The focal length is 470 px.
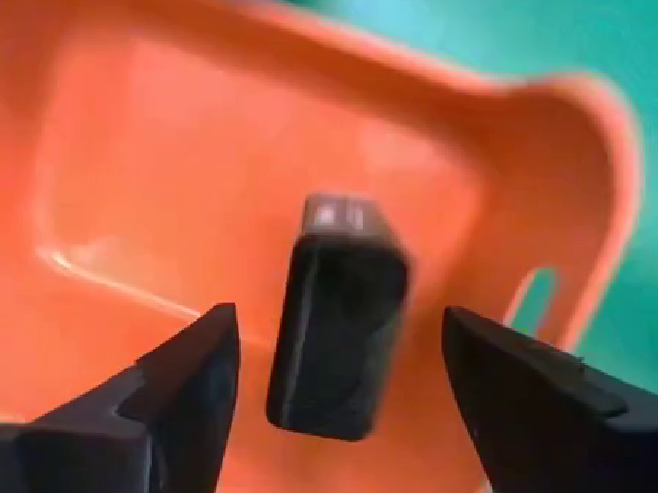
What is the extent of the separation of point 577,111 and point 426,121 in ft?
0.225

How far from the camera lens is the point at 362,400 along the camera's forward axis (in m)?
0.133

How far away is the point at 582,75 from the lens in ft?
0.635

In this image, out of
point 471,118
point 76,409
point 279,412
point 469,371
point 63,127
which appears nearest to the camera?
point 76,409

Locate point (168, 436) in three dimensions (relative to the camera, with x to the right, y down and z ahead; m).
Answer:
(-0.022, 0.026, 0.064)

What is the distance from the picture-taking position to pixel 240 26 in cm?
15.8

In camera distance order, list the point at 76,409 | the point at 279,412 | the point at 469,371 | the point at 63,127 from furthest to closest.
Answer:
the point at 63,127
the point at 279,412
the point at 469,371
the point at 76,409

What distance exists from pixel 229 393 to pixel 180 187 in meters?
0.125

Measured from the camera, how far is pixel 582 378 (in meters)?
0.072

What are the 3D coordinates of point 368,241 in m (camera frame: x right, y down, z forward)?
(0.010, -0.001, 0.124)

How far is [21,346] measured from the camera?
16.7 centimetres

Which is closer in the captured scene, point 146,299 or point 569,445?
point 569,445

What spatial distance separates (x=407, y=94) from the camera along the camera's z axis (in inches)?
6.47

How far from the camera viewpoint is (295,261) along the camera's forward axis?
124 mm

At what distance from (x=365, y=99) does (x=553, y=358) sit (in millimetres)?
128

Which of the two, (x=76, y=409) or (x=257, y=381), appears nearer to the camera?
(x=76, y=409)

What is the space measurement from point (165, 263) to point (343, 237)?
113 mm

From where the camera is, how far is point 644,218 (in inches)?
8.23

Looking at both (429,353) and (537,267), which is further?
(429,353)

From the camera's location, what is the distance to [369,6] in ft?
0.609

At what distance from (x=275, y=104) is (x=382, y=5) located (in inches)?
2.24

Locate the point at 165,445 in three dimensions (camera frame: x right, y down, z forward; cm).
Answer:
(-2.2, 2.7, 6.3)

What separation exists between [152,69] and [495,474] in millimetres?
180
